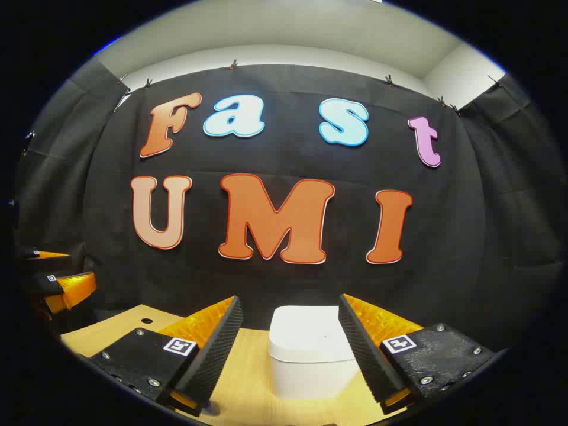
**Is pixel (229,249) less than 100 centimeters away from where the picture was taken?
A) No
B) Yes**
B)

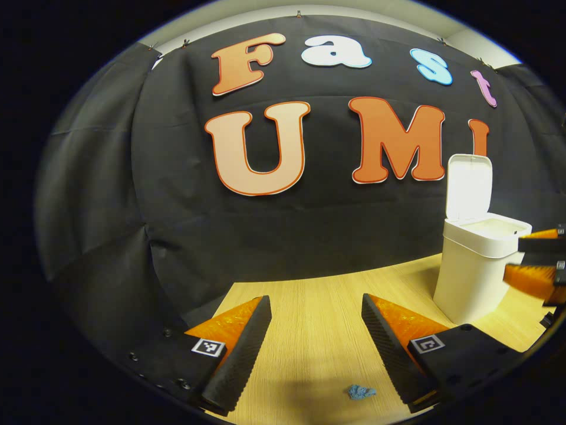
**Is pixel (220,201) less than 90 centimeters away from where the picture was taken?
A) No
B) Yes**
B)

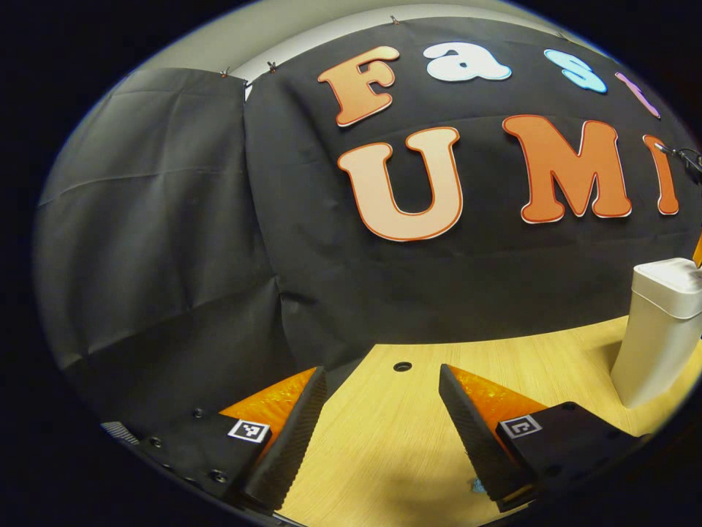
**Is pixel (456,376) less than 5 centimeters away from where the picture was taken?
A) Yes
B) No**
B)

